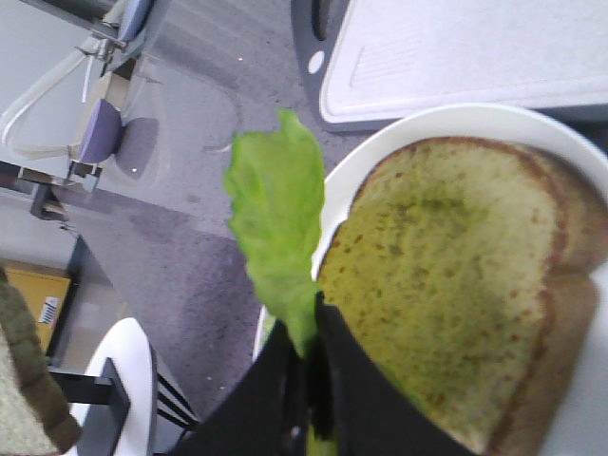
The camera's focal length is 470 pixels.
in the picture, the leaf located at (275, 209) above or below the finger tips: Above.
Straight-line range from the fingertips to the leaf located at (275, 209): 3.7 centimeters.
